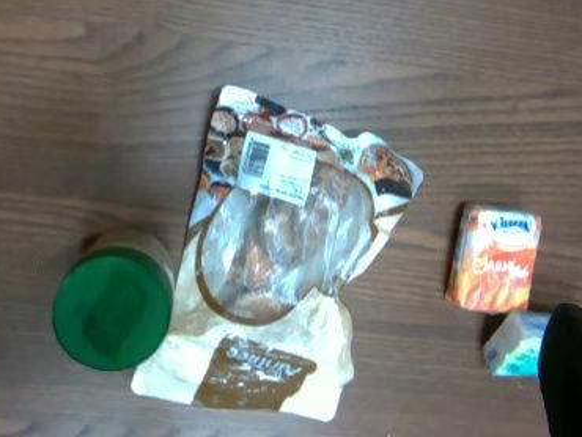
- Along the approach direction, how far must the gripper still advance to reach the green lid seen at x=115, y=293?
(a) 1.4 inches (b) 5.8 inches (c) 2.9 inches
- (b) 5.8 inches
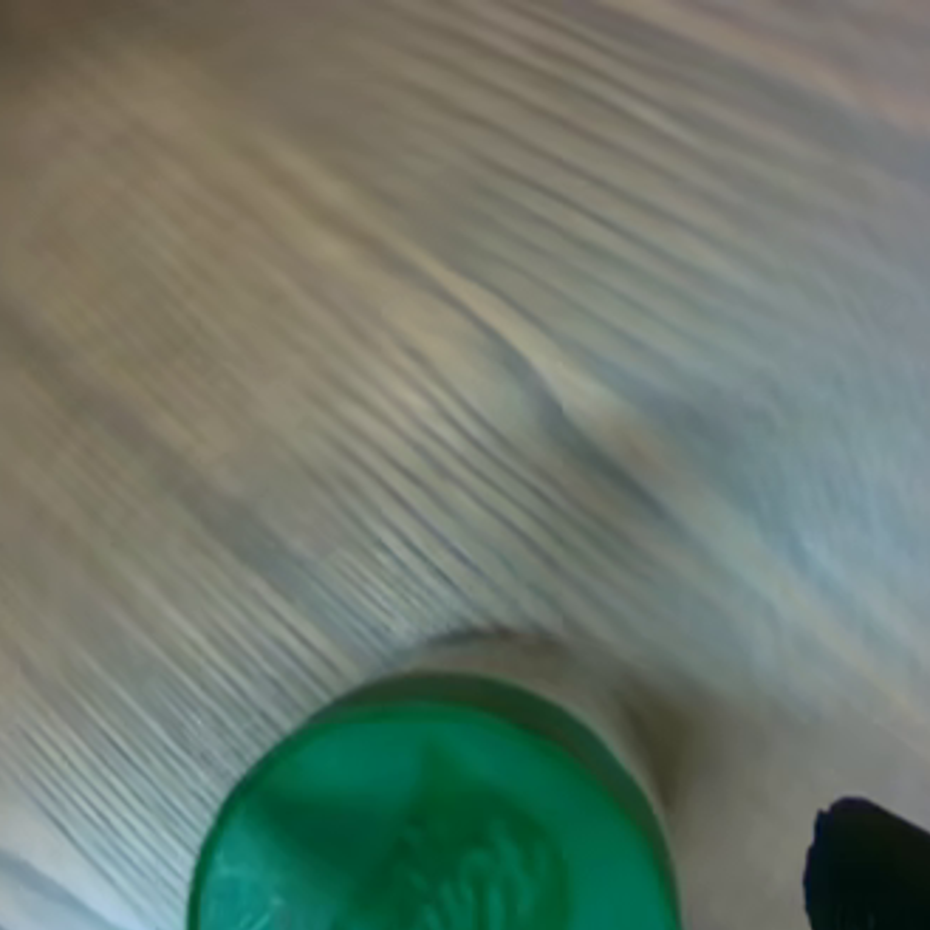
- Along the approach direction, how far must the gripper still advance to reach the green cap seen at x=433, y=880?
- 0.5 inches
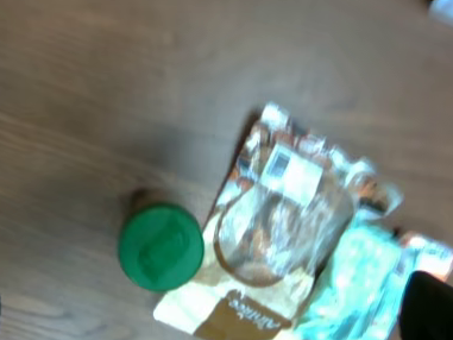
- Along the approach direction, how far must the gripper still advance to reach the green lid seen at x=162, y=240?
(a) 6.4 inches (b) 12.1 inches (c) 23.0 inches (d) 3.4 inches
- (a) 6.4 inches
